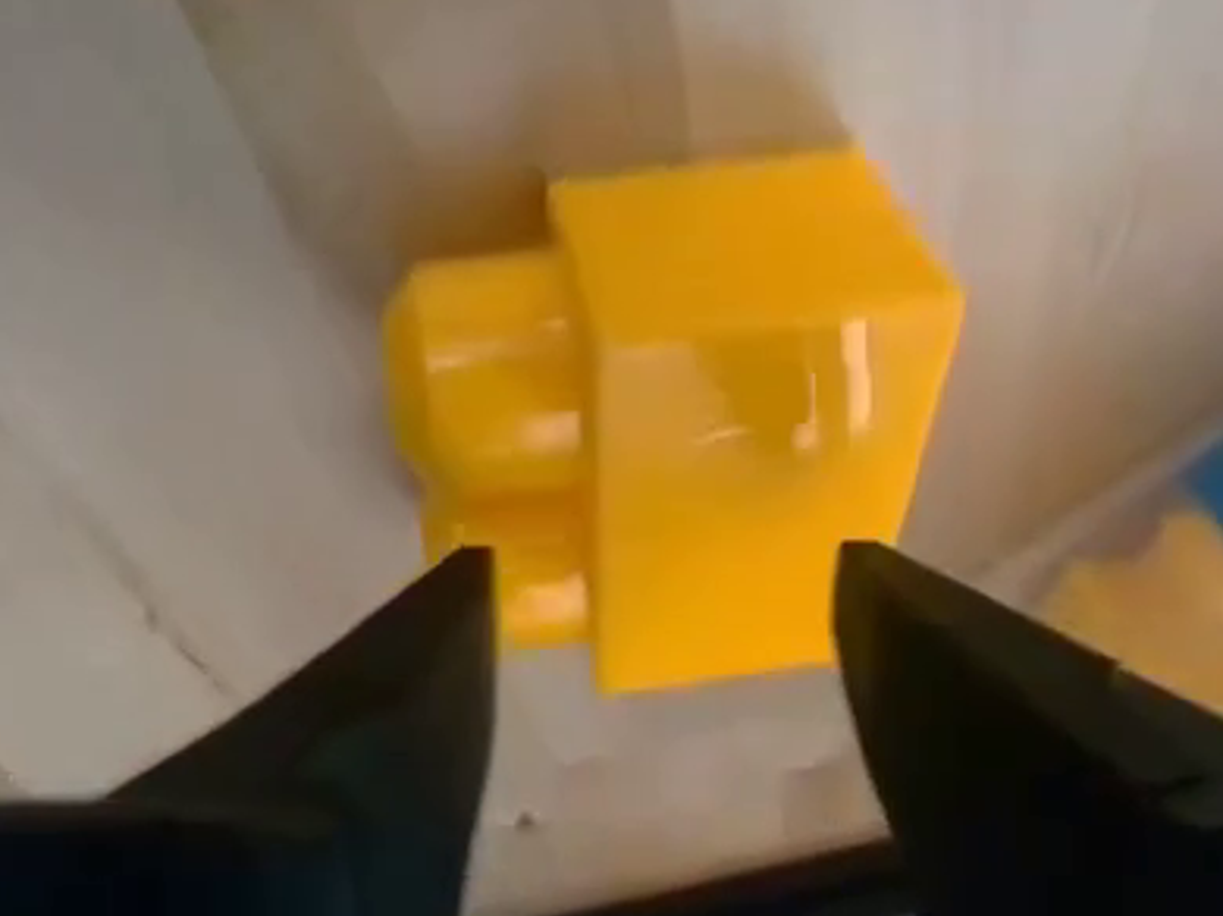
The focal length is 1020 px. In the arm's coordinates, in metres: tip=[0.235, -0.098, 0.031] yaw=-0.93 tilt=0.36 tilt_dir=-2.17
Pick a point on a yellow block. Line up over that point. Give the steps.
Yellow block: pixel (678, 421)
Spot straight below the gripper: (649, 570)
Error right in the picture: about 0.002 m
Error up in the picture: about 0.020 m
Picture right, in the arm's axes = (cos(yaw), sin(yaw)) = (cos(-0.93), sin(-0.93)) = (0.598, -0.802)
Picture up, in the arm's axes = (-sin(yaw), cos(yaw)) = (0.802, 0.598)
Move = error right * picture right + error up * picture up = 0.002 * (0.598, -0.802) + 0.020 * (0.802, 0.598) = (0.017, 0.010) m
Goal = tip + move = (0.235, -0.098) + (0.017, 0.010) = (0.252, -0.088) m
Distance to move = sqrt(0.017^2 + 0.010^2) = 0.01972 m
Lined up before the move (within 0.02 m)? 0.01972 < 0.02, so yes
